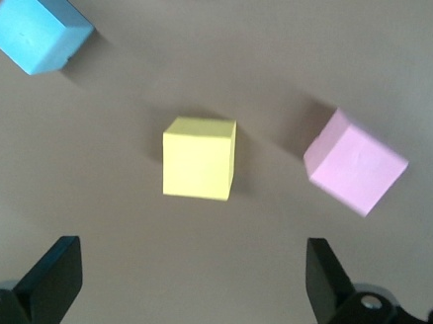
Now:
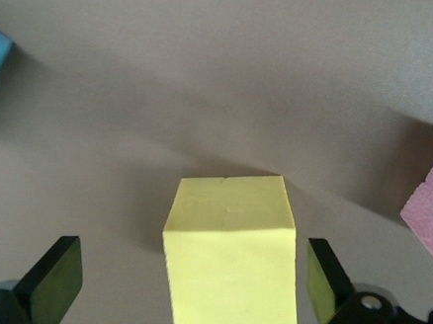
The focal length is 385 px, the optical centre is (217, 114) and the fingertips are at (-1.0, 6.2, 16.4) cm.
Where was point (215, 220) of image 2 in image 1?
[191, 131]
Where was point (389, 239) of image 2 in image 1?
[295, 170]
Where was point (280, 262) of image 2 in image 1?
[222, 156]
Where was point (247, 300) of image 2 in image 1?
[203, 177]
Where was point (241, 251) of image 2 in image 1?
[203, 147]
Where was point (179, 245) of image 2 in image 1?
[170, 141]
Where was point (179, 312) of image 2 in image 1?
[166, 181]
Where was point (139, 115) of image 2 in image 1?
[159, 77]
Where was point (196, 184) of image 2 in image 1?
[185, 118]
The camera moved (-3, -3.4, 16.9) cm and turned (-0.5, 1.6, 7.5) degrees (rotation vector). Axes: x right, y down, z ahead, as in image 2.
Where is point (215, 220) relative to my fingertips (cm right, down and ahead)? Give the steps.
Same point in image 1: (191, 131)
Lens distortion: small
With the camera's turn undone = (191, 131) rotated by (0.5, -1.6, -7.5) degrees = (182, 132)
Parallax in y = 132 - 220 = -88 px
Pixels from centre = 132 - 114 = 18 px
Depth = (focal length × move down - pixels from centre × move ahead) / parallax = (385 × (-3.4) - 18 × 16.9) / (-88) = (-1309 - 304.2) / (-88) = -1613.2 / (-88) = 18.3 cm
Right of the camera = (x - centre x) × depth / focal length = (215 - 217) × 18.3 / 385 = -0.1 cm
Down from the camera = (y - centre y) × depth / focal length = (220 - 114) × 18.3 / 385 = 5.0 cm
Offset = (right, down, depth) - fingertips = (-0.1, 5.0, 18.3) - (-1.0, 6.2, 16.4) = (0.9, -1.2, 1.9) cm
Between the fingers? no
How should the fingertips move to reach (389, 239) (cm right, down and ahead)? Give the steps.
Same point in image 1: (295, 170)
Lens distortion: small
With the camera's turn undone = (295, 170) rotated by (0.5, -1.6, -7.5) degrees = (290, 156)
Parallax in x = 290 - 389 = -99 px
Pixels from centre = 290 - 217 = 73 px
Depth = (focal length × move right - pixels from centre × move ahead) / parallax = (385 × (-3) - 73 × 16.9) / (-99) = (-1155 - 1233.7) / (-99) = -2388.7 / (-99) = 24.1 cm
Right of the camera ≈ 10.9 cm
Down from the camera ≈ 7.9 cm
Offset = (right, down, depth) - fingertips = (10.9, 7.9, 24.1) - (-1.0, 6.2, 16.4) = (11.9, 1.7, 7.7) cm
Between the fingers? no
